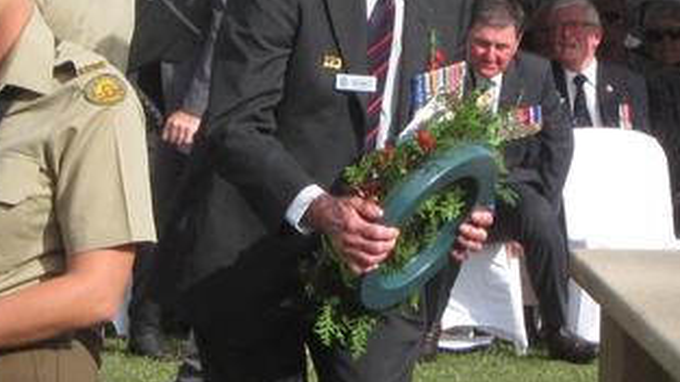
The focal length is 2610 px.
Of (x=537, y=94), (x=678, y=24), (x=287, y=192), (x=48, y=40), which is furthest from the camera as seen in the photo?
(x=678, y=24)

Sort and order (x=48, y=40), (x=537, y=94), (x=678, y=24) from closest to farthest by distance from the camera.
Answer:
(x=48, y=40), (x=537, y=94), (x=678, y=24)

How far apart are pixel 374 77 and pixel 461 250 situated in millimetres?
419

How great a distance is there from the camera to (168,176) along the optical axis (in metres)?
9.23

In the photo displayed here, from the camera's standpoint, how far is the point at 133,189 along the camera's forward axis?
4.19 m

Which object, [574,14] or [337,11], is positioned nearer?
[337,11]

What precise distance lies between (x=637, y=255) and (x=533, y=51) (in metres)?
6.29

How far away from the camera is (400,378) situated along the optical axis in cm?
558

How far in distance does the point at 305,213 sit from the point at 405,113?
40 centimetres

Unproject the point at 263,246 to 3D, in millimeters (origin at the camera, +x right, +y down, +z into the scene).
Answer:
(-163, 119, 5600)

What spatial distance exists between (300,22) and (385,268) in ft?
1.97

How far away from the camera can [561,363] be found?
10670 millimetres

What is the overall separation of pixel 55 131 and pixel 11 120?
8 cm

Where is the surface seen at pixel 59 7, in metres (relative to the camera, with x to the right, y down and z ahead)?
(-0.58, -0.38, 5.36)

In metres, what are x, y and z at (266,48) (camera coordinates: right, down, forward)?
(-0.16, -0.30, 5.52)

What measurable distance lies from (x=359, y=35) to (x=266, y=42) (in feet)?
0.68

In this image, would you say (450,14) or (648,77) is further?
(648,77)

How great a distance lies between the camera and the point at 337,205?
5267mm

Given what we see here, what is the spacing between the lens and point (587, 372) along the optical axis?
34.3 feet

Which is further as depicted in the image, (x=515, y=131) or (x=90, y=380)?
(x=515, y=131)

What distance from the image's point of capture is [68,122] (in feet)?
13.7

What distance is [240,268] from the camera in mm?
5595

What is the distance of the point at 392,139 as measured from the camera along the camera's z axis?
18.4 feet
